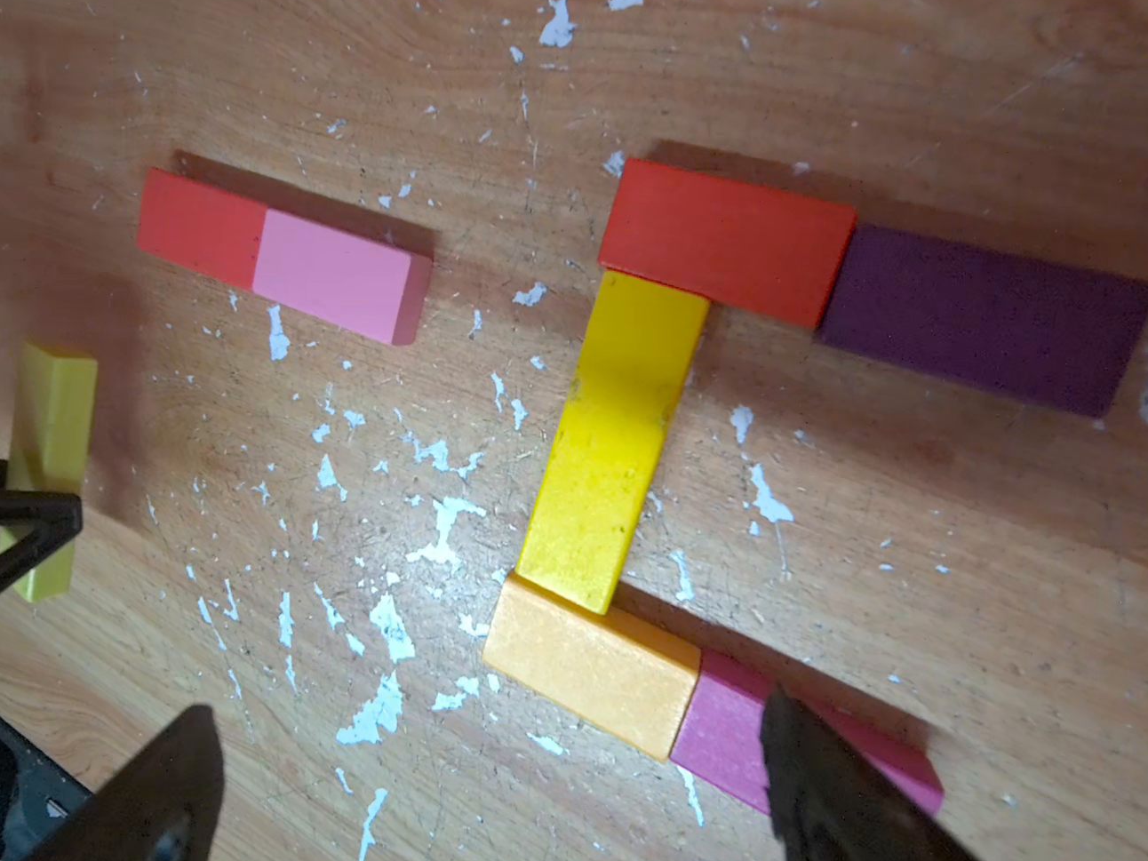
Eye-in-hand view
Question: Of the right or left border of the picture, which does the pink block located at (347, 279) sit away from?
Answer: right

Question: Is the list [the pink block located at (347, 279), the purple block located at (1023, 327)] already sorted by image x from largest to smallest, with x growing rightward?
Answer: no

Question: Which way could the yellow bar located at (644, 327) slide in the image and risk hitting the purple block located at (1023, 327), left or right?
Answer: right

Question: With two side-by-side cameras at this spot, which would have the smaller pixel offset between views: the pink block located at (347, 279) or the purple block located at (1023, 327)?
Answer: the pink block

